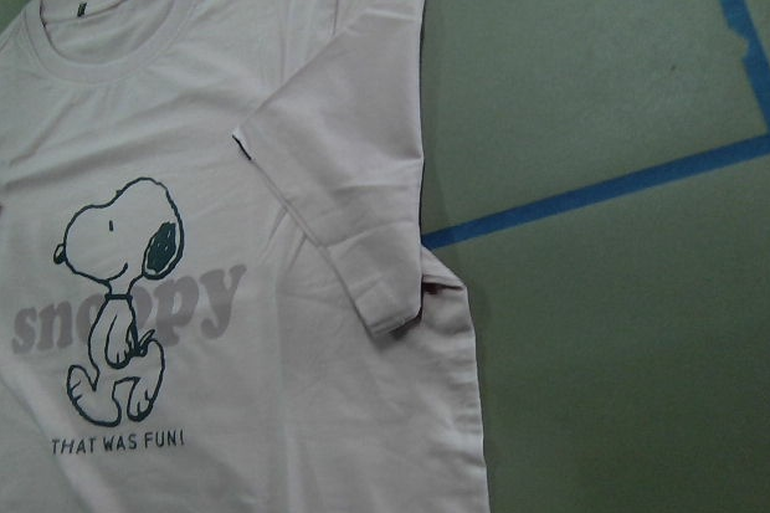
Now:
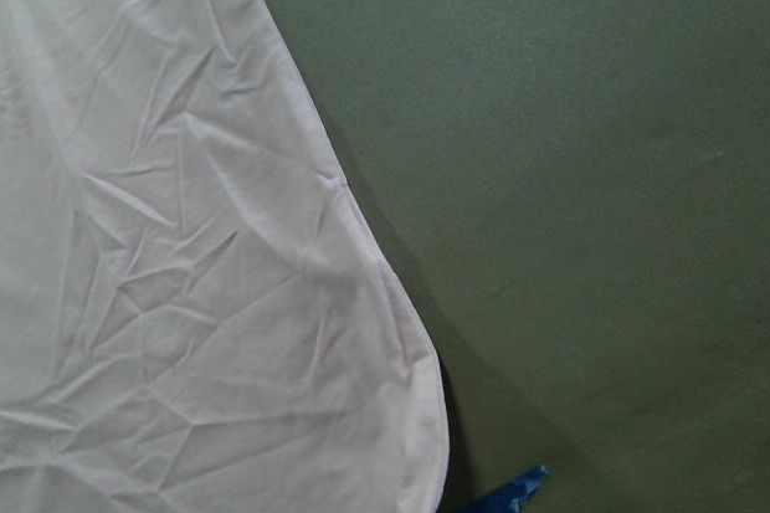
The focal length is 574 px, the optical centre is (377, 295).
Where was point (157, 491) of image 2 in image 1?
out of view
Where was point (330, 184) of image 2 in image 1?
out of view
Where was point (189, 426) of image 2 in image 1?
out of view
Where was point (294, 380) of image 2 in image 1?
out of view
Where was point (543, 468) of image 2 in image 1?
out of view
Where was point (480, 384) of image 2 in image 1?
out of view
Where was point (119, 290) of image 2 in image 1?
out of view
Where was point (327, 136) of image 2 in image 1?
out of view
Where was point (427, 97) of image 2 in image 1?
out of view
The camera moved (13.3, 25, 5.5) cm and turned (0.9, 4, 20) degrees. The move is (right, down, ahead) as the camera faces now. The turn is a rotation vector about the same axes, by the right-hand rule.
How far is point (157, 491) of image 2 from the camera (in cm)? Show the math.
In image 1: out of view, so can't triangulate
Estimated depth ≈ 23.1 cm
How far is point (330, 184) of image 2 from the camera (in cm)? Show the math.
In image 1: out of view, so can't triangulate
Estimated depth ≈ 21.0 cm
